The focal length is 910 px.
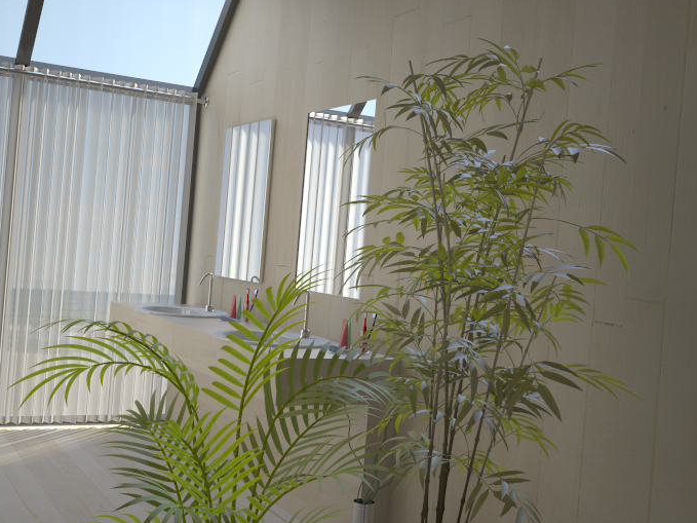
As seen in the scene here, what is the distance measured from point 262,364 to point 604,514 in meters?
1.21

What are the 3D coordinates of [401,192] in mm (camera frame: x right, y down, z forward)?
(147, -189, 2497)

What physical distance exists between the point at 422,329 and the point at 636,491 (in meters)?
0.79

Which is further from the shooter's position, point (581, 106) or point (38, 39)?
point (38, 39)

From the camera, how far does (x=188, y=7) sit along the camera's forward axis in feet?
50.8

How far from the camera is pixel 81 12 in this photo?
15051 millimetres

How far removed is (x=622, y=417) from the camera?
2.58 metres

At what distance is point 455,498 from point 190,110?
3.35 meters

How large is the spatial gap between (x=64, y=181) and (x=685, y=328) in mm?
3989

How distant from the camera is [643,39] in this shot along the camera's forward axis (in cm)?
260

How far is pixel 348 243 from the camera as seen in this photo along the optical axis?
4030mm

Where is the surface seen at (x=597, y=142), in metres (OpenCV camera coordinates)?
(0.75, -0.36, 2.73)

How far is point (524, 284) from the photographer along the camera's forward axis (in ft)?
6.76

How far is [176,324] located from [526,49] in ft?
7.17

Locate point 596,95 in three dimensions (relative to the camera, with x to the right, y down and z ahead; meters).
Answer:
(0.75, -0.50, 2.74)

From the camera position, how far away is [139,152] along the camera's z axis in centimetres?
554

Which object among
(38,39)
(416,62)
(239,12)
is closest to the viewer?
(416,62)

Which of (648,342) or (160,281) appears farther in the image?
(160,281)

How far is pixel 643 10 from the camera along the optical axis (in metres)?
2.60

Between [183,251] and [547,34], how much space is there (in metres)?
3.29

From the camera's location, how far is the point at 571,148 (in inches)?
86.0

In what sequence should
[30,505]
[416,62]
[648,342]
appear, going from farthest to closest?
1. [30,505]
2. [416,62]
3. [648,342]

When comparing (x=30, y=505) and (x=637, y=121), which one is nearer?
(x=637, y=121)
